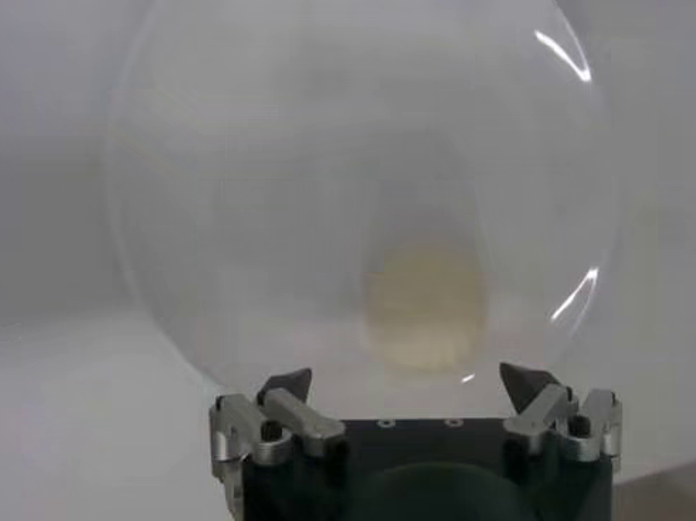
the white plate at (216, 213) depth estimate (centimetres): 28
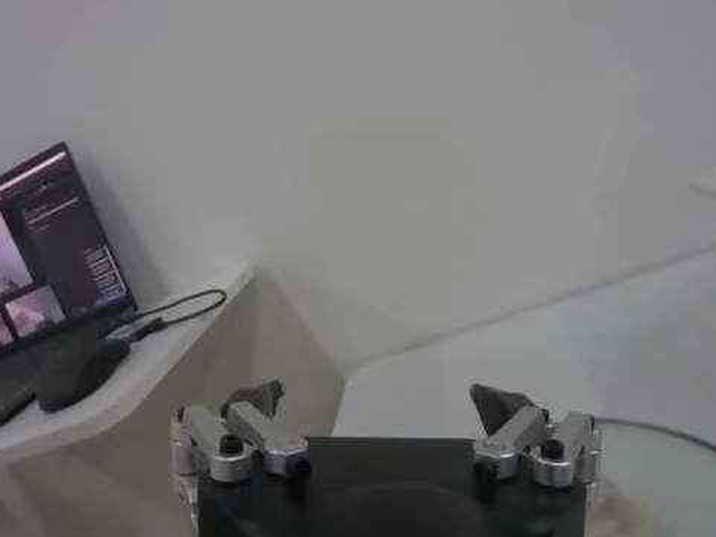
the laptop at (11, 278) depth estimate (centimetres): 74
